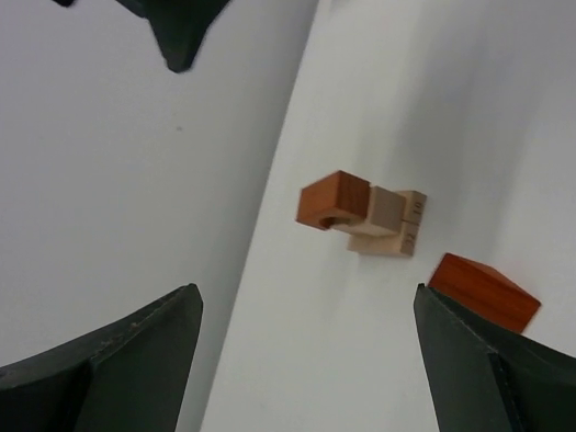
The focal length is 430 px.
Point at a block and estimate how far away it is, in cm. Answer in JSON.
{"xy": [470, 282], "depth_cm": 24.2}
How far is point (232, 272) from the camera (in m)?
0.71
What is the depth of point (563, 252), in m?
0.23
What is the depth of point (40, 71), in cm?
56.6
